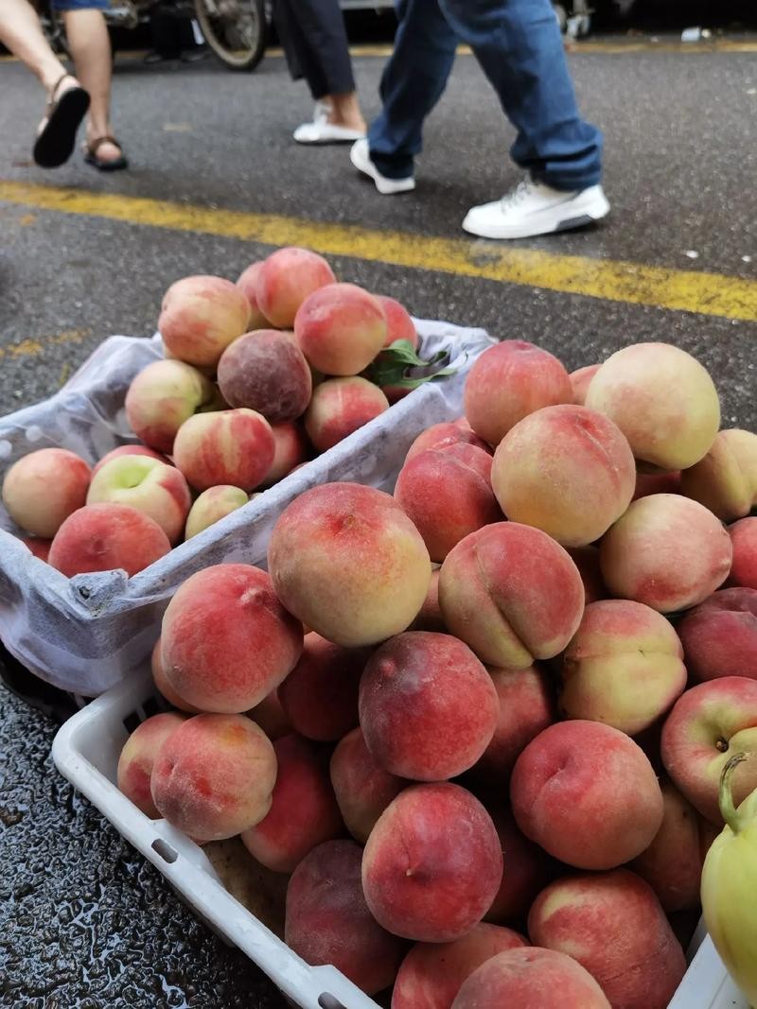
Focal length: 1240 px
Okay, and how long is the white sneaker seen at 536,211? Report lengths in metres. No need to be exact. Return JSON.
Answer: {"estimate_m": 0.3}
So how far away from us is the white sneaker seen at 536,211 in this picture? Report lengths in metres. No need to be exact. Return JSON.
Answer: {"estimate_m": 2.3}
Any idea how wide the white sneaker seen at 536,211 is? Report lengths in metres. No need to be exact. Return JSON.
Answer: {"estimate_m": 0.1}
